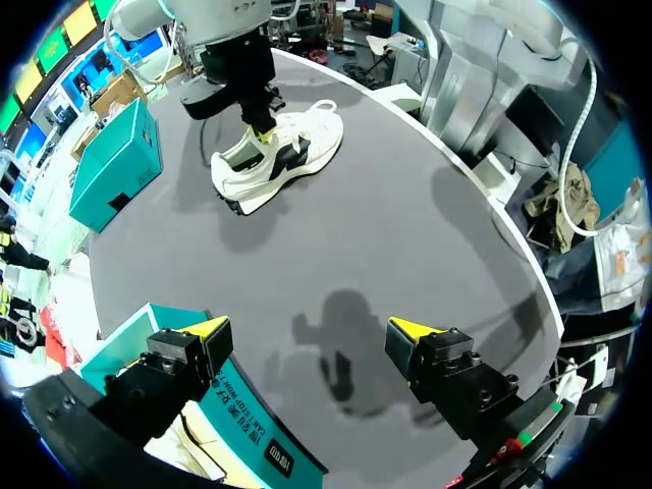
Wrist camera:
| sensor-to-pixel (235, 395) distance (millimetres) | 229 |
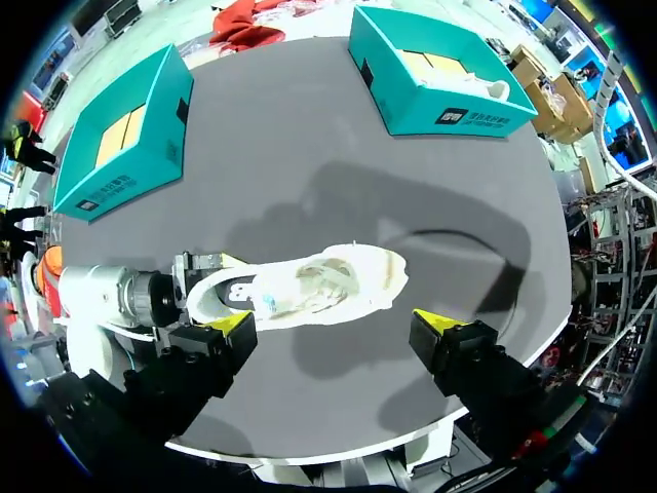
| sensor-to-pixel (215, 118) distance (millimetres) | 349 |
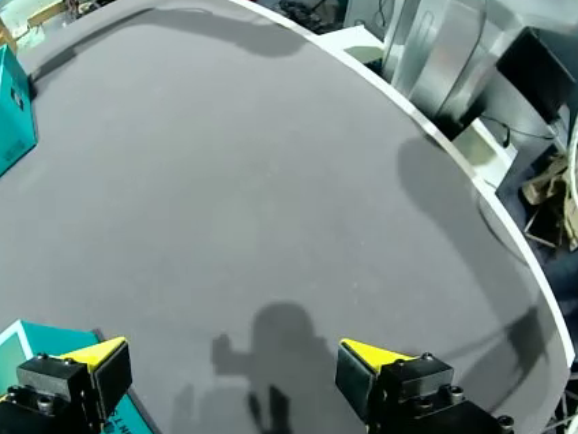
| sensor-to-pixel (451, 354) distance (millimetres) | 318 |
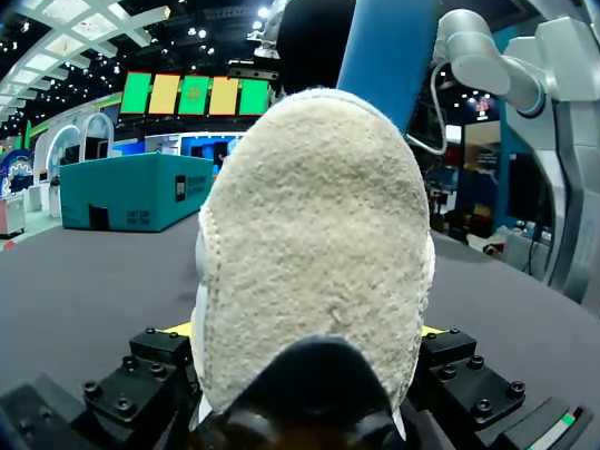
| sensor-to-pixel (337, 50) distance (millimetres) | 150 |
